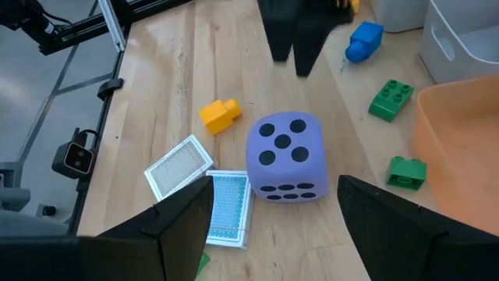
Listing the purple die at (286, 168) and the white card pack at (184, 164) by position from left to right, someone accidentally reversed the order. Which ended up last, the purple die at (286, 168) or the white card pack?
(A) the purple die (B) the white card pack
(B)
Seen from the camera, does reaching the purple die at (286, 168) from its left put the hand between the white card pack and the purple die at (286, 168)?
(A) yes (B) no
(A)
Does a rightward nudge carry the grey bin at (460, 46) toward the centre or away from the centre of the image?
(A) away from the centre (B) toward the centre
(A)
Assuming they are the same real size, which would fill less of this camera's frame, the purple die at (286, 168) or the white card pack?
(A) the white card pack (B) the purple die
(A)
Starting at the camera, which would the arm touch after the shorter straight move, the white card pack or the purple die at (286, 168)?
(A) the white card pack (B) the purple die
(B)
